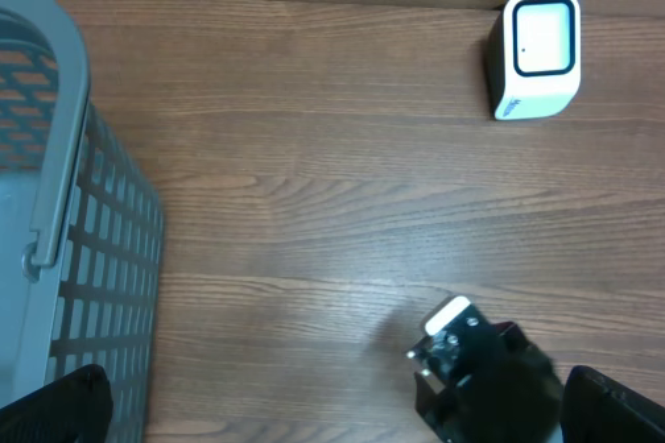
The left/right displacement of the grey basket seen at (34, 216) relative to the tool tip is 15.3 centimetres to the left.
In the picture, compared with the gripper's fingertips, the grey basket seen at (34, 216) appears higher.
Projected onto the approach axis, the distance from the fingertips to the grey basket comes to 13.2 centimetres.
